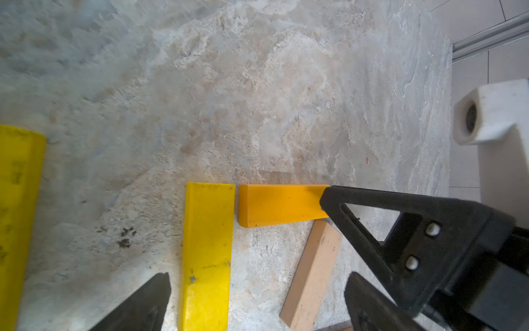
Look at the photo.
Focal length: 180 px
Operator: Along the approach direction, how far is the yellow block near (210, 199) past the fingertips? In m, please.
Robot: 0.035 m
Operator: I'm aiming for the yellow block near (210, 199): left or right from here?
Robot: Left
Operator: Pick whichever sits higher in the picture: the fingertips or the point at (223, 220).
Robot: The point at (223, 220)
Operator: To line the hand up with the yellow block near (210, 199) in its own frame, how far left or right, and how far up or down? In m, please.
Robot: 0.029 m left and 0.022 m up
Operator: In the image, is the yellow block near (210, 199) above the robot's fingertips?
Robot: Yes
